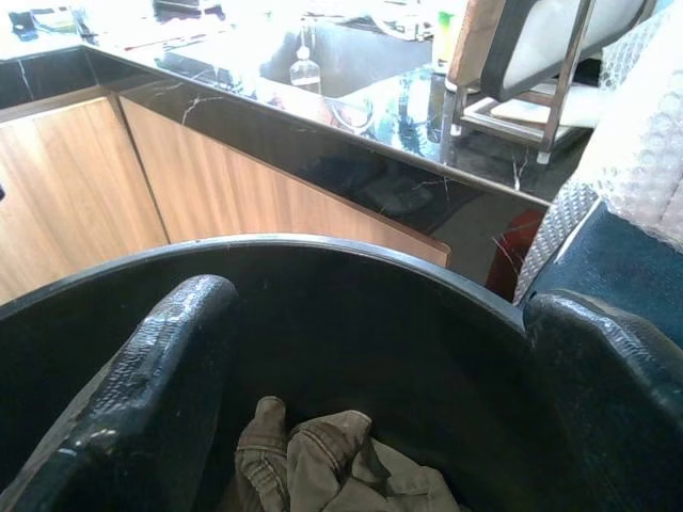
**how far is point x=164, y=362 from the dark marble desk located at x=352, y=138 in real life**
approx. 51.2 centimeters

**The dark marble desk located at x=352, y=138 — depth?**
approx. 54.7 centimeters

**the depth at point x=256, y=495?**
approx. 26.6 centimeters

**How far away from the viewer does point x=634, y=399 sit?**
approx. 6.6 centimeters

